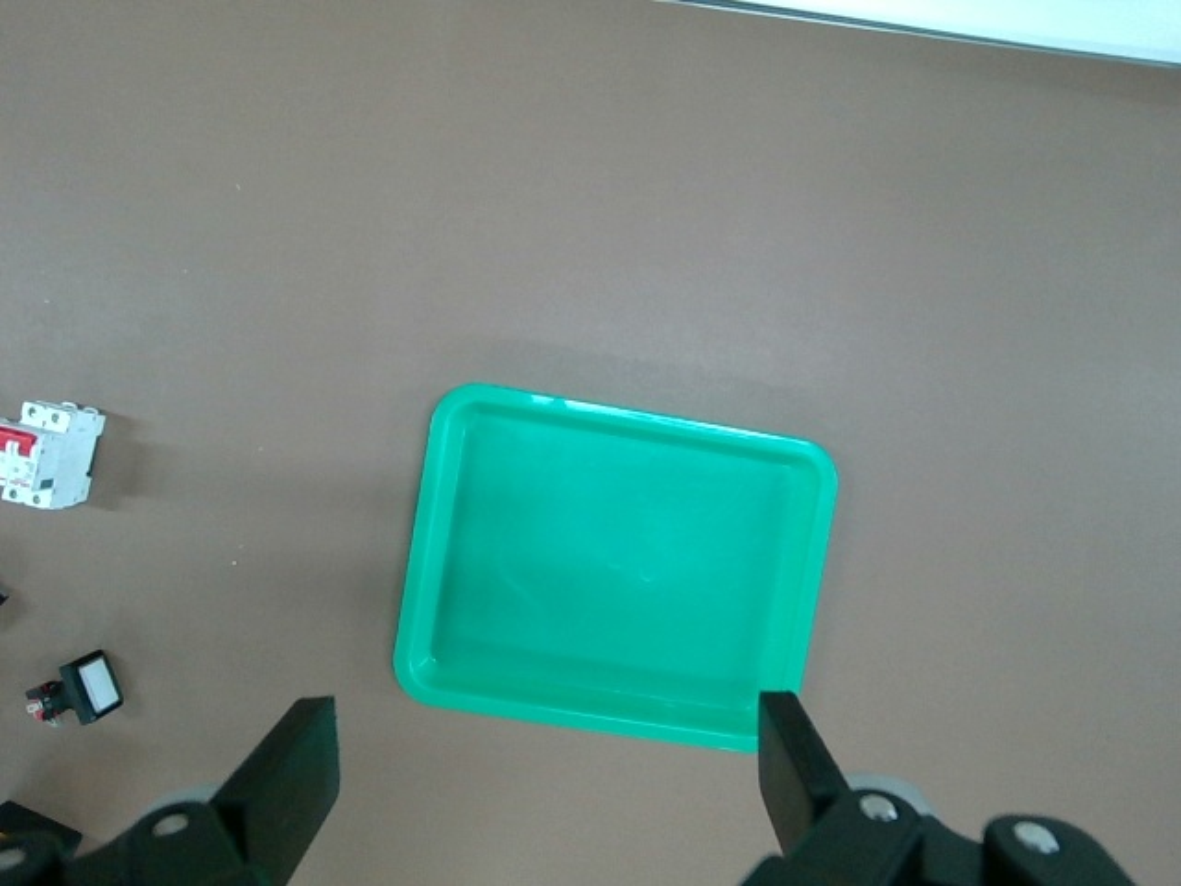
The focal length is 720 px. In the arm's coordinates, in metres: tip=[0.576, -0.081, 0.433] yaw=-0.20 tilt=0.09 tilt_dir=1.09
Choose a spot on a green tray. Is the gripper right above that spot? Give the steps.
Green tray: pixel (613, 573)
Where the gripper would land: (564, 501)
Gap right in the picture ~ 0.040 m
Gap up in the picture ~ -0.062 m
Picture right, in the arm's axes = (cos(yaw), sin(yaw)) = (cos(-0.20), sin(-0.20)) = (0.980, -0.199)
Picture up, in the arm's axes = (-sin(yaw), cos(yaw)) = (0.199, 0.980)
Move = gap right * picture right + gap up * picture up = 0.040 * (0.980, -0.199) + (-0.062) * (0.199, 0.980) = (0.027, -0.069) m
Target = tip + move = (0.576, -0.081) + (0.027, -0.069) = (0.603, -0.150) m
Distance to move = sqrt(0.027**2 + (-0.069)**2) = 0.074 m
Lined up (within 0.02 m)? 0.074 >= 0.02, so no
